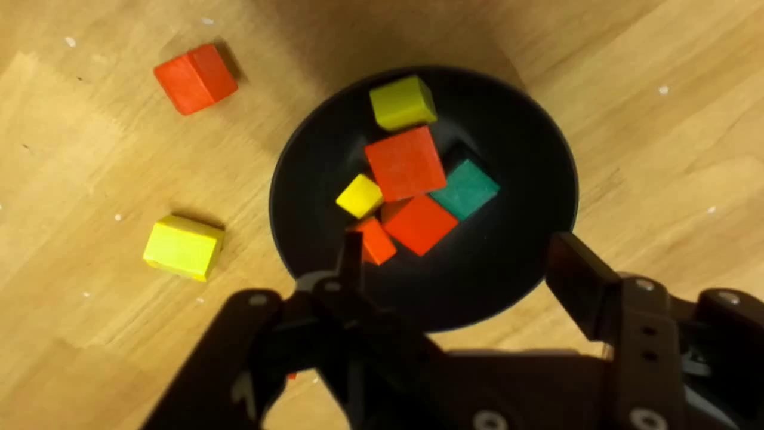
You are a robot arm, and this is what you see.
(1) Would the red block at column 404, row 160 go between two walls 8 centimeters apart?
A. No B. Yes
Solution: B
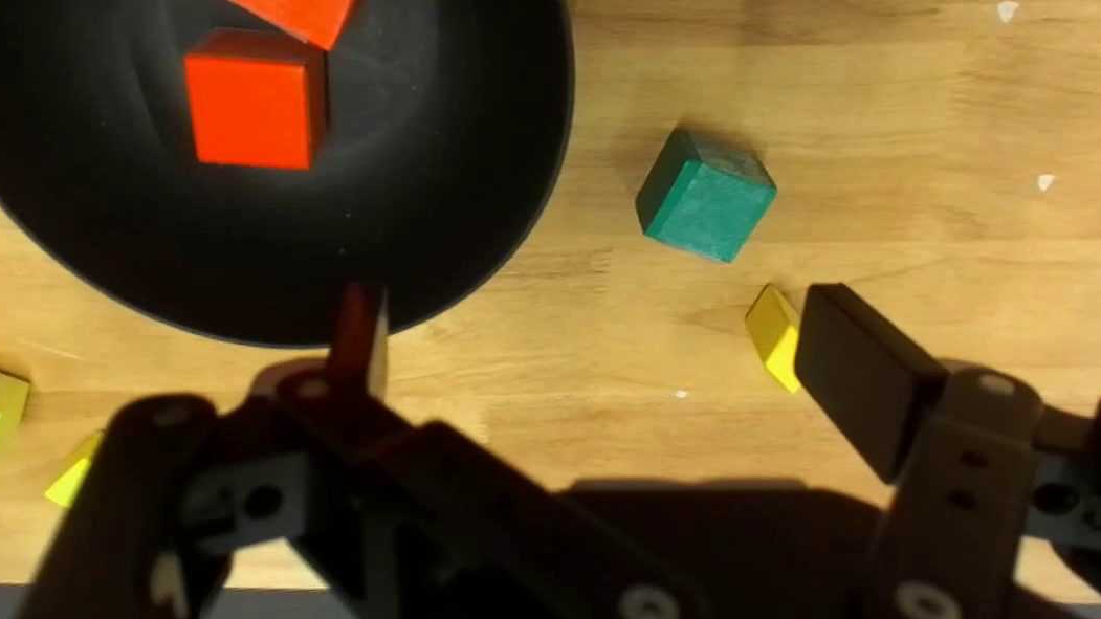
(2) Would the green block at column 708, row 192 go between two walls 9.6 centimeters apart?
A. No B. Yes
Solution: B
